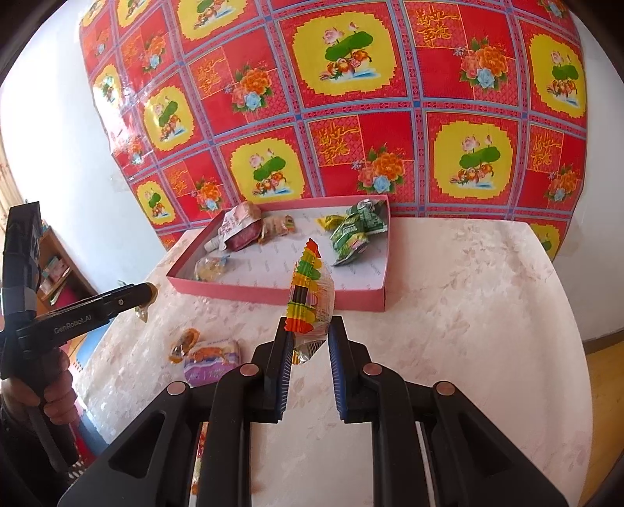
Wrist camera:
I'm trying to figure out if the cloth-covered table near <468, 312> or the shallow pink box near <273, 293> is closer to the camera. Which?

the cloth-covered table

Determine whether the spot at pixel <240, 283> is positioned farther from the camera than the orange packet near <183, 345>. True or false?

true

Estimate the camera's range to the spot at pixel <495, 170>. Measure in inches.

9.0 in

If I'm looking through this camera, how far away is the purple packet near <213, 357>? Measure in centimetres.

19.2 cm

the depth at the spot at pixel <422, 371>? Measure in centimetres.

15.8 cm

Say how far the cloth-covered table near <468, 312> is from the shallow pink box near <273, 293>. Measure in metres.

0.187 m

